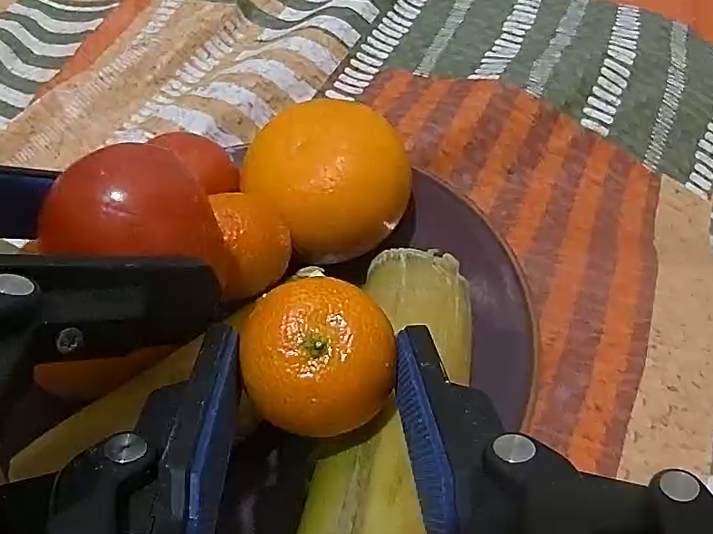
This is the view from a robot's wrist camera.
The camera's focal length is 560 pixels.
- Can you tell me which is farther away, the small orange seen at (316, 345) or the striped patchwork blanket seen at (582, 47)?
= striped patchwork blanket
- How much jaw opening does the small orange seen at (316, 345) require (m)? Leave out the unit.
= 0.031
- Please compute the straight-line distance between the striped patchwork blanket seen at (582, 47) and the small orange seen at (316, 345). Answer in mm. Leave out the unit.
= 253
